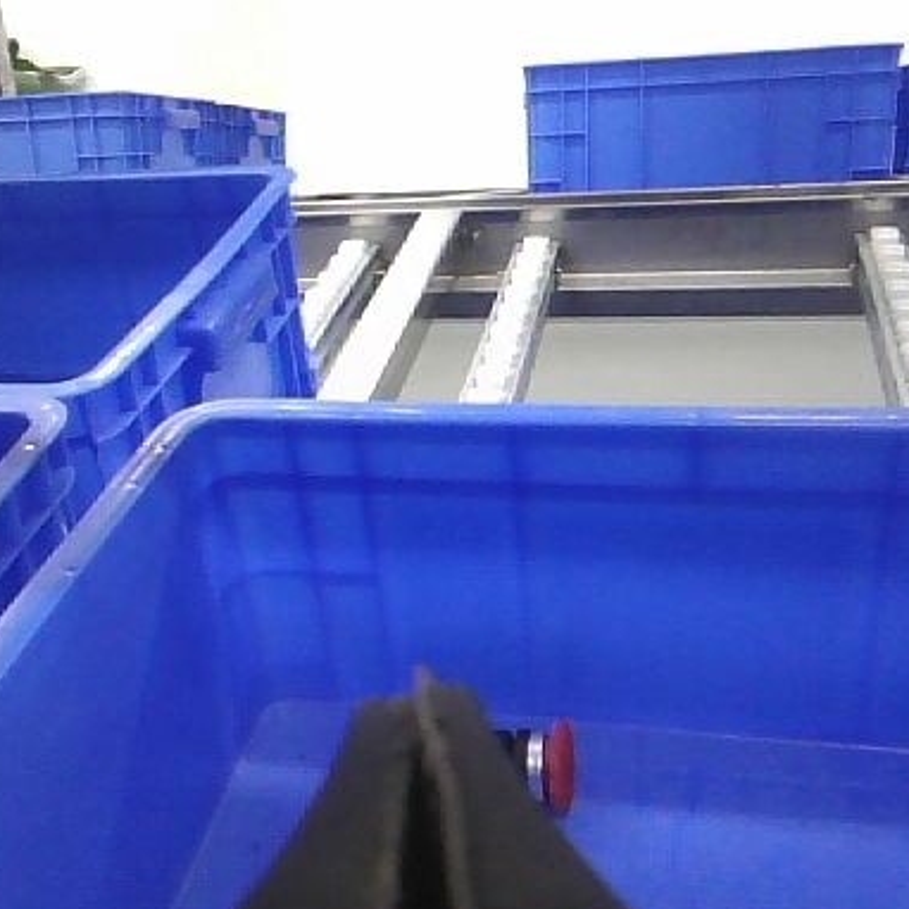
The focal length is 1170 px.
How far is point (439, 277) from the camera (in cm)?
105.7
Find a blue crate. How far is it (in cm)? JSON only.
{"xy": [753, 117], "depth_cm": 138.0}
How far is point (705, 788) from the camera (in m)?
0.494
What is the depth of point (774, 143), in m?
1.386
